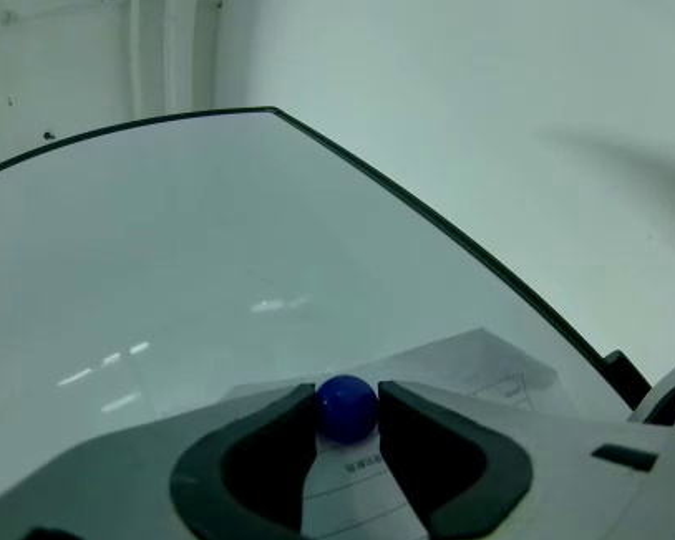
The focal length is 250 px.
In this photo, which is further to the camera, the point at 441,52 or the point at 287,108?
the point at 287,108

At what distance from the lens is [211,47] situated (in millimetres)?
1354

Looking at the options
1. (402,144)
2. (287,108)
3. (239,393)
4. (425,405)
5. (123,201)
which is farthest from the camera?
(287,108)

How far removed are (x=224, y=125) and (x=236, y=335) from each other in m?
0.31

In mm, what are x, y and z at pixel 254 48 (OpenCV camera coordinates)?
(-462, -1213, 1062)

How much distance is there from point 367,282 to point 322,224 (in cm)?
6.2

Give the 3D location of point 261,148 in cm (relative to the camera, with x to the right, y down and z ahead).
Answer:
(-8.9, -14.2, 26.7)

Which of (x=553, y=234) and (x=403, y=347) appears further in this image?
(x=553, y=234)

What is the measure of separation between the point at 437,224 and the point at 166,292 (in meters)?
0.23

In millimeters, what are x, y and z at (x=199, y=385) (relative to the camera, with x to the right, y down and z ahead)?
(-61, 51, 97)

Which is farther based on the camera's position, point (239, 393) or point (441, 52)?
point (441, 52)

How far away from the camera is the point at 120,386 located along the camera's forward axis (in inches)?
3.36

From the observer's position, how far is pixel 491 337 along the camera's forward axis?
0.509 ft

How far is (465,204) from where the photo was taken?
633mm

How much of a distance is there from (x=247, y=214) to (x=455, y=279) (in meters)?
0.17

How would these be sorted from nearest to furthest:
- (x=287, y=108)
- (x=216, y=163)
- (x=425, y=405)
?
(x=425, y=405)
(x=216, y=163)
(x=287, y=108)

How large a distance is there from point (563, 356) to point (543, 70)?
612 mm

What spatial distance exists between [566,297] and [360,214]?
636 millimetres

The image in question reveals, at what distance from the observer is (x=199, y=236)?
156 mm

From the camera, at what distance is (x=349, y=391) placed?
4.06 inches

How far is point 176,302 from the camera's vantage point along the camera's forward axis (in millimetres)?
121

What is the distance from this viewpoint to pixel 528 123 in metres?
0.44

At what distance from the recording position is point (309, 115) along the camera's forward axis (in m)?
0.96
